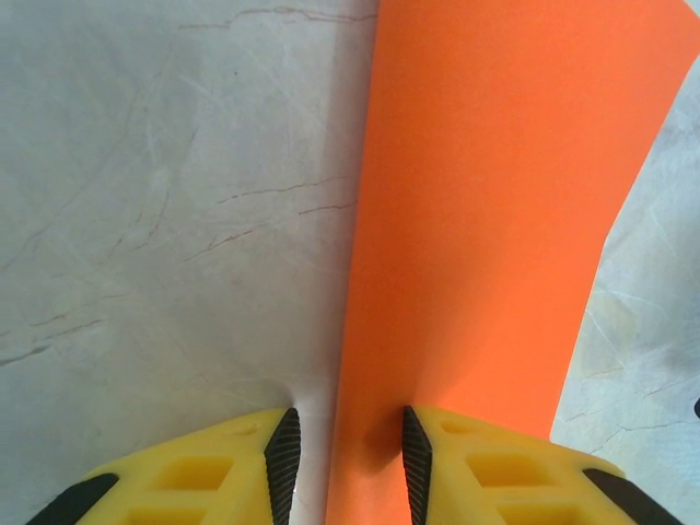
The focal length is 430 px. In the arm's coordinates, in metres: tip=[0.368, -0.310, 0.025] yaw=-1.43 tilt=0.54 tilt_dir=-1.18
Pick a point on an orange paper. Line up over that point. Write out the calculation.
Orange paper: at (518, 109)
Spot straight below the gripper: (342, 420)
Error right in the picture ≈ 0.042 m
Error up in the picture ≈ 0.065 m
Picture right, in the arm's axes = (cos(yaw), sin(yaw)) = (cos(-1.43), sin(-1.43)) = (0.140, -0.990)
Picture up, in the arm's axes = (-sin(yaw), cos(yaw)) = (0.990, 0.140)
Move = error right × picture right + error up × picture up = 0.042 × (0.140, -0.990) + 0.065 × (0.990, 0.140) = (0.070, -0.032) m
New position = tip + move = (0.368, -0.310) + (0.070, -0.032) = (0.438, -0.342) m
Length of the move = √(0.070² + (-0.032)²) = 0.077 m
Lined up before the move (within 0.02 m)? 0.077 ≥ 0.02, so no
